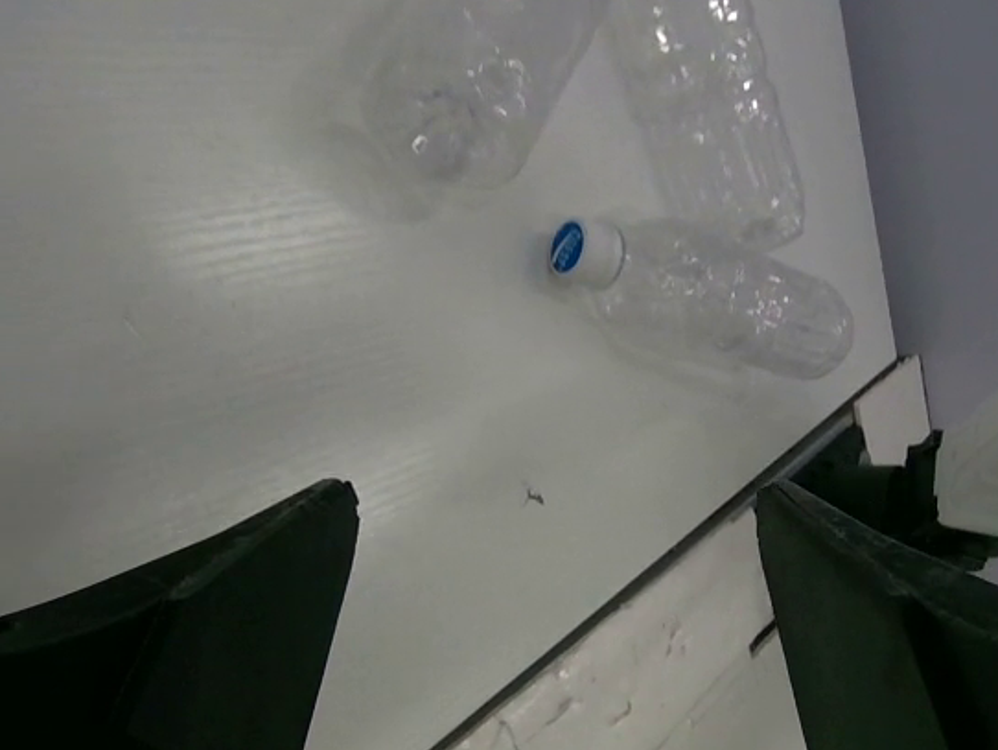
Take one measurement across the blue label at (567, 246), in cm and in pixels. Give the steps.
Physical size ~ 2.5 cm
Edge pixels: (567, 223), (567, 273)
Size in pixels = 273 - 223 = 50 px
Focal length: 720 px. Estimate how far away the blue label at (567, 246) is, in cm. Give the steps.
Distance from the camera = focal length * physical size / size in pixels = 720 * 2.5 / 50 = 36.0 cm
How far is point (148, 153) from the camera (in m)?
0.219
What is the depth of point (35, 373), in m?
0.196
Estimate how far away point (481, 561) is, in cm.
31.4
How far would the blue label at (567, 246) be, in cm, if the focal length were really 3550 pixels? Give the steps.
Distance from the camera = focal length * physical size / size in pixels = 3550 * 2.5 / 50 = 177.5 cm
